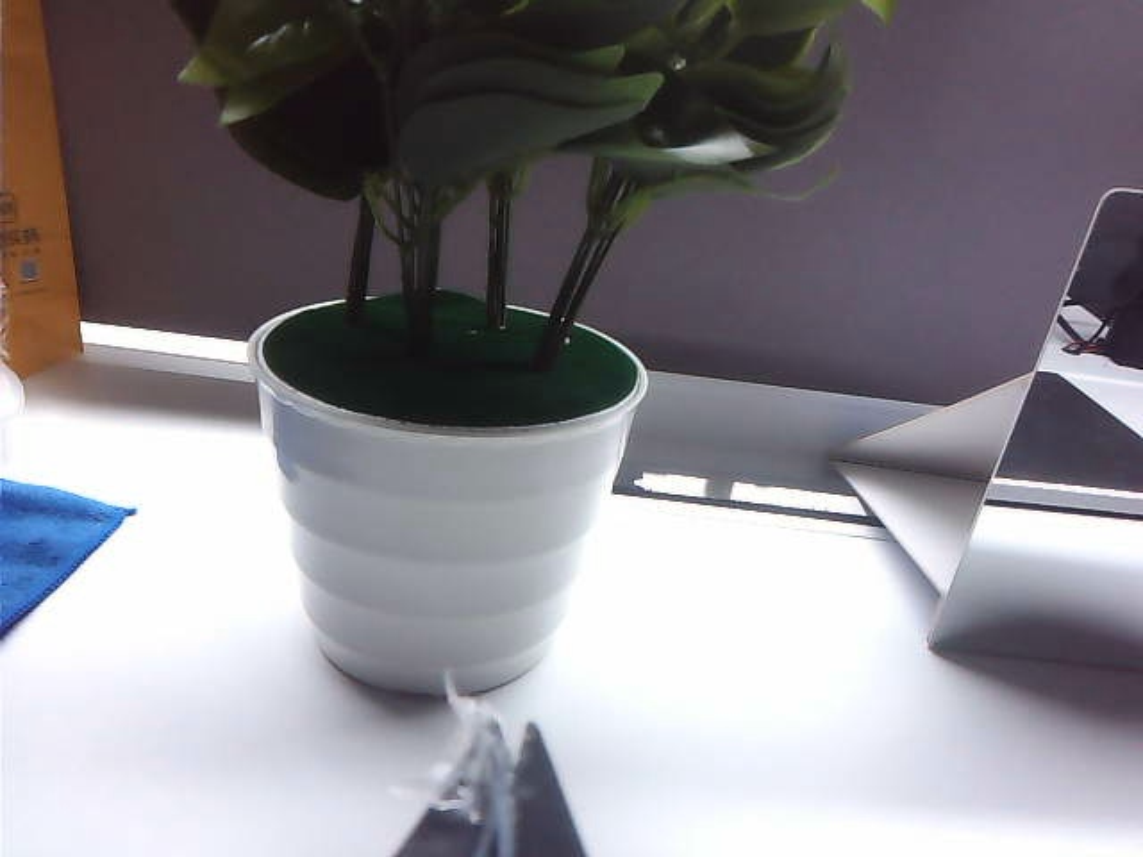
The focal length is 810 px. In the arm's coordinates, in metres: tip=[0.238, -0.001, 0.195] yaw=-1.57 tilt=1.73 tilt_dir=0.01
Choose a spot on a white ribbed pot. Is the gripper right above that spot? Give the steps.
White ribbed pot: at (438, 534)
Spot straight below the gripper: below the image
Offset right in the image ≈ -0.039 m
Offset up in the image ≈ 0.187 m
Image right, in the arm's axes = (cos(yaw), sin(yaw)) = (cos(-1.57), sin(-1.57)) = (0.001, -1.000)
Image up, in the arm's axes = (-sin(yaw), cos(yaw)) = (1.000, 0.001)
Move = offset right × image right + offset up × image up = -0.039 × (0.001, -1.000) + 0.187 × (1.000, 0.001) = (0.187, 0.039) m
Goal = tip + move = (0.238, -0.001) + (0.187, 0.039) = (0.425, 0.038) m
Distance to move = √(0.187² + 0.039²) = 0.191 m
Lined up (within 0.02 m)? 0.191 ≥ 0.02, so no
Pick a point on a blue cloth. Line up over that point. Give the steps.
Blue cloth: at (54, 527)
Spot straight below the gripper: below the image
Offset right in the image ≈ -0.246 m
Offset up in the image ≈ 0.290 m
Image right, in the arm's axes = (cos(yaw), sin(yaw)) = (cos(-1.57), sin(-1.57)) = (0.001, -1.000)
Image up, in the arm's axes = (-sin(yaw), cos(yaw)) = (1.000, 0.001)
Move = offset right × image right + offset up × image up = -0.246 × (0.001, -1.000) + 0.290 × (1.000, 0.001) = (0.290, 0.246) m
Goal = tip + move = (0.238, -0.001) + (0.290, 0.246) = (0.528, 0.245) m
Distance to move = √(0.290² + 0.246²) = 0.380 m
Lined up already (within 0.02 m)? 0.380 ≥ 0.02, so no
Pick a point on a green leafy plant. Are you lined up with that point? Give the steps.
Green leafy plant: at (395, 106)
Spot straight below the gripper: below the image
Offset right in the image ≈ -0.056 m
Offset up in the image ≈ 0.185 m
Image right, in the arm's axes = (cos(yaw), sin(yaw)) = (cos(-1.57), sin(-1.57)) = (0.001, -1.000)
Image up, in the arm's axes = (-sin(yaw), cos(yaw)) = (1.000, 0.001)
Move = offset right × image right + offset up × image up = -0.056 × (0.001, -1.000) + 0.185 × (1.000, 0.001) = (0.185, 0.056) m
Goal = tip + move = (0.238, -0.001) + (0.185, 0.056) = (0.423, 0.055) m
Distance to move = √(0.185² + 0.056²) = 0.193 m
Lined up (within 0.02 m)? 0.193 ≥ 0.02, so no
